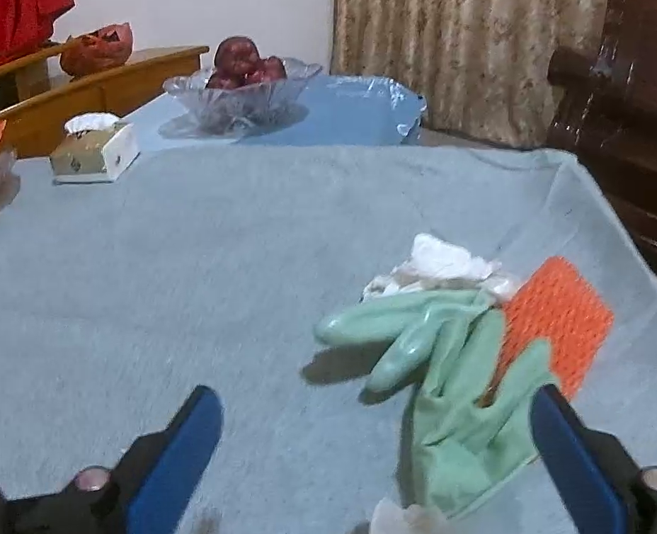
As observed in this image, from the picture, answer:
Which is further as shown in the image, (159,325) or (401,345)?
(159,325)

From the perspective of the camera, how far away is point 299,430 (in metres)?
0.227

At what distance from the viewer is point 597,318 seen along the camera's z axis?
24.8 centimetres

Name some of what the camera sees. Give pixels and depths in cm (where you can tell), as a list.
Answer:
- blue-clothed table (91, 324): 30.5 cm
- orange mesh sponge (561, 326)
- glass fruit bowl (243, 96)
- tissue box (93, 154): 51.7 cm

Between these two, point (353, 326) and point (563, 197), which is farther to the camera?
point (563, 197)

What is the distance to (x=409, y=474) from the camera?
0.200 m

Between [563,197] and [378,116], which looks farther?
[378,116]

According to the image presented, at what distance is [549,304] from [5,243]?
22.18 inches

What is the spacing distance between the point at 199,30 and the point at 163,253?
5.948 ft

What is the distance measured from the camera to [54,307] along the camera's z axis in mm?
323

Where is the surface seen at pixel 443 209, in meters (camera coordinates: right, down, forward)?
(0.113, -0.058, 0.419)

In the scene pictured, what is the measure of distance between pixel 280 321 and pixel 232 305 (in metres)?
0.043

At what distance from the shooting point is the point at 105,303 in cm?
32.6

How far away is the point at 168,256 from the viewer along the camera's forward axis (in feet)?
1.240

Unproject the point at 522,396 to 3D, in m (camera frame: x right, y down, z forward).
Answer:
(0.099, 0.067, 0.202)

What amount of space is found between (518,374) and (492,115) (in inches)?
86.13

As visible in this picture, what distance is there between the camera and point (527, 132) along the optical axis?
2002 mm

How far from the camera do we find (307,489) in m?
0.197
